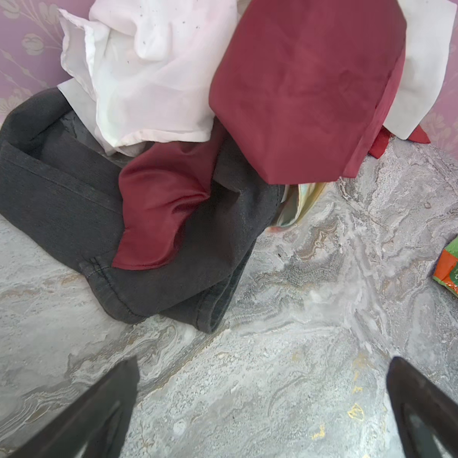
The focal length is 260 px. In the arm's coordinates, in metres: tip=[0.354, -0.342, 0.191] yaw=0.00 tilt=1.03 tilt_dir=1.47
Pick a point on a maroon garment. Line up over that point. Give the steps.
Maroon garment: at (304, 83)
Where the gripper would land: (226, 388)
Offset right in the image ≈ 0.031 m
Offset up in the image ≈ 0.169 m
Image right, in the arm's axes = (cos(yaw), sin(yaw)) = (cos(0.00), sin(0.00)) = (1.000, 0.000)
Image up, in the arm's axes = (-sin(yaw), cos(yaw)) = (0.000, 1.000)
Move = offset right · image right + offset up · image up = 0.031 · (1.000, 0.000) + 0.169 · (0.000, 1.000) = (0.031, 0.169) m
New position = tip + move = (0.354, -0.342) + (0.031, 0.169) = (0.385, -0.173) m
Length of the move = √(0.031² + 0.169²) = 0.172 m
Already lined up (within 0.02 m)? 0.172 ≥ 0.02, so no
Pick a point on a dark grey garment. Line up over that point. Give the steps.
Dark grey garment: at (50, 182)
Where the gripper would land: (226, 388)
Offset right in the image ≈ -0.197 m
Offset up in the image ≈ 0.171 m
Image right, in the arm's axes = (cos(yaw), sin(yaw)) = (cos(0.00), sin(0.00)) = (1.000, 0.000)
Image up, in the arm's axes = (-sin(yaw), cos(yaw)) = (0.000, 1.000)
Move = offset right · image right + offset up · image up = -0.197 · (1.000, 0.000) + 0.171 · (0.000, 1.000) = (-0.197, 0.171) m
New position = tip + move = (0.354, -0.342) + (-0.197, 0.171) = (0.157, -0.171) m
Length of the move = √((-0.197)² + 0.171²) = 0.261 m
Already lined up (within 0.02 m)? 0.261 ≥ 0.02, so no
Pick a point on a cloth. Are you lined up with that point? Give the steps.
Cloth: at (141, 56)
Where the gripper would land: (226, 388)
Offset right in the image ≈ -0.102 m
Offset up in the image ≈ 0.235 m
Image right, in the arm's axes = (cos(yaw), sin(yaw)) = (cos(0.00), sin(0.00)) = (1.000, 0.000)
Image up, in the arm's axes = (-sin(yaw), cos(yaw)) = (0.000, 1.000)
Move = offset right · image right + offset up · image up = -0.102 · (1.000, 0.000) + 0.235 · (0.000, 1.000) = (-0.102, 0.235) m
New position = tip + move = (0.354, -0.342) + (-0.102, 0.235) = (0.252, -0.107) m
Length of the move = √((-0.102)² + 0.235²) = 0.256 m
Lined up (within 0.02 m)? 0.256 ≥ 0.02, so no
